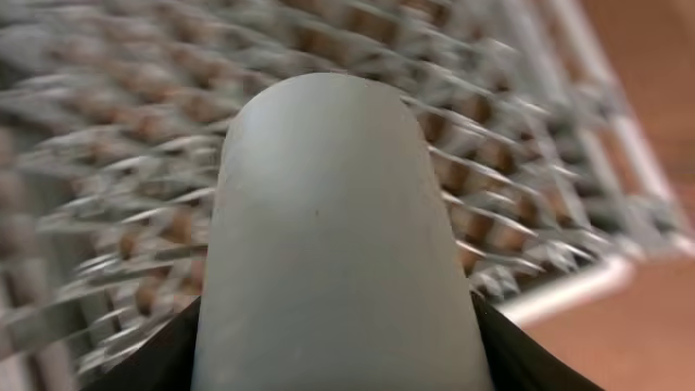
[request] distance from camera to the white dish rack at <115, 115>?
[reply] I'd estimate 35.4cm.
